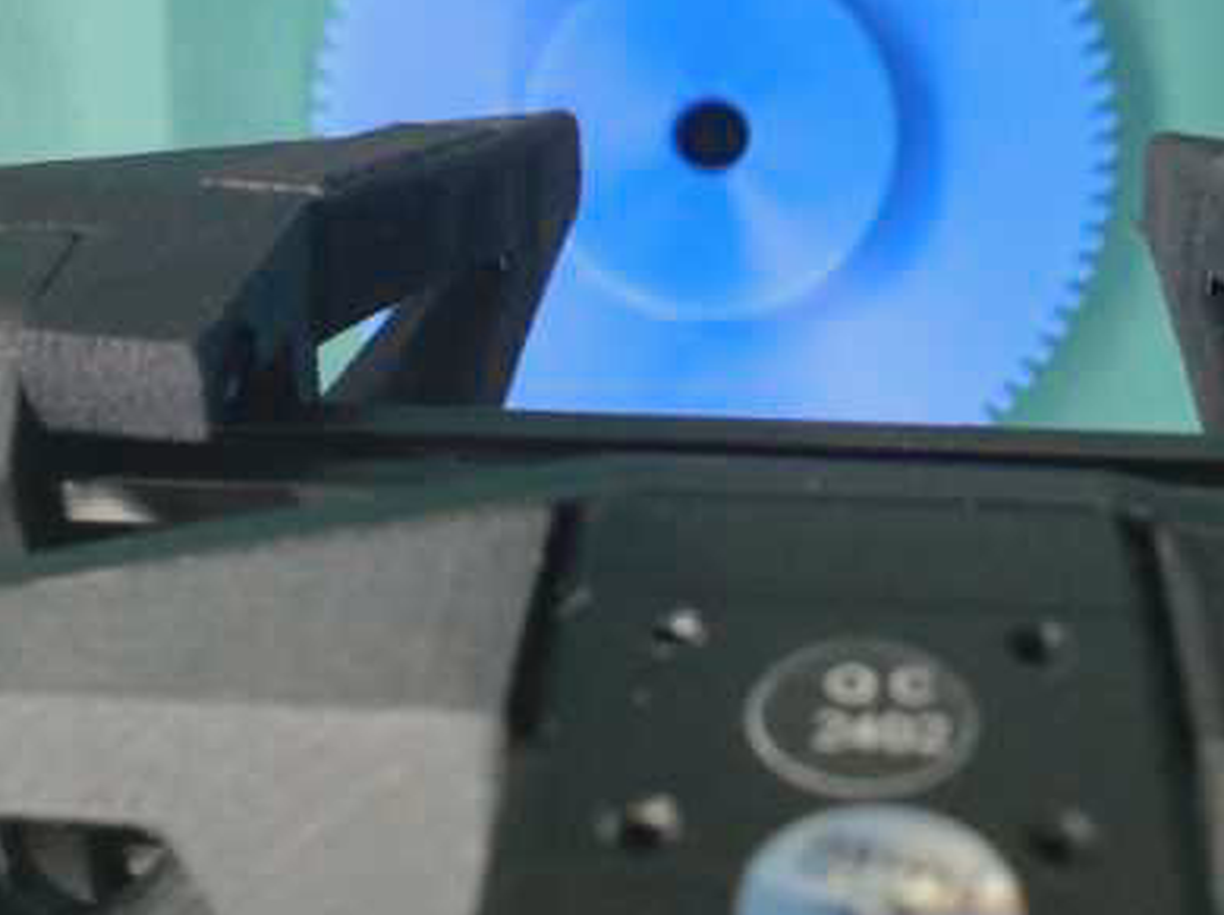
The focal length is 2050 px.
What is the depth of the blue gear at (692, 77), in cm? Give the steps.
Physical span ≈ 11.3 cm
Endpoints: (319, 65), (1109, 92)
Apparent span = √((1109 − 319)² + (92 − 65)²) = 790 px
Depth = focal length × physical span ÷ apparent span = 2050 × 11.3 ÷ 790 = 29.3 cm
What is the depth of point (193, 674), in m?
0.09
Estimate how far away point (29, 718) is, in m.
0.09
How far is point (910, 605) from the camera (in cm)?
9.2
